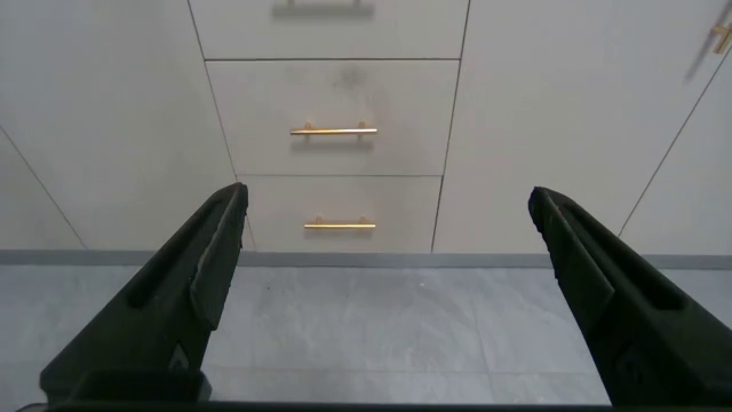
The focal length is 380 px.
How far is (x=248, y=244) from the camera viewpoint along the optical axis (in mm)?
905

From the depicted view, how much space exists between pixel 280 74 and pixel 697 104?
0.70 meters

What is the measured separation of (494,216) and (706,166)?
1.329 feet

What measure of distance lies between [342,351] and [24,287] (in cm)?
83.0

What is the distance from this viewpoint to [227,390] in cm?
75.4

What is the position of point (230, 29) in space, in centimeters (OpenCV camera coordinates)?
(-19.8, -26.0, 54.8)

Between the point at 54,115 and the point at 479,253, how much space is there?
915mm

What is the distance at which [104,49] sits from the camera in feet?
1.88

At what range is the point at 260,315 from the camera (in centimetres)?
85.5

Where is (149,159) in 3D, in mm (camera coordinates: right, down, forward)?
(-420, -89, 725)

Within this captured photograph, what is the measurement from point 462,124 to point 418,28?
191 millimetres

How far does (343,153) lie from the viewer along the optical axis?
70.7 cm

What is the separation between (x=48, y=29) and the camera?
0.55 metres

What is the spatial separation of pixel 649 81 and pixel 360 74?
47.5 cm

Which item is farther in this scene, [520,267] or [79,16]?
[520,267]

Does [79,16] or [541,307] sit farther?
[541,307]

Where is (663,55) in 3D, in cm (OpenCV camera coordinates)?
(46.9, -23.4, 57.7)

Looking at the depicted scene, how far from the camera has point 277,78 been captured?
60.1 centimetres

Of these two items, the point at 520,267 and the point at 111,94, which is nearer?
the point at 111,94

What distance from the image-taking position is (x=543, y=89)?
2.022 ft

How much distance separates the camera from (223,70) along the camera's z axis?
0.59 meters
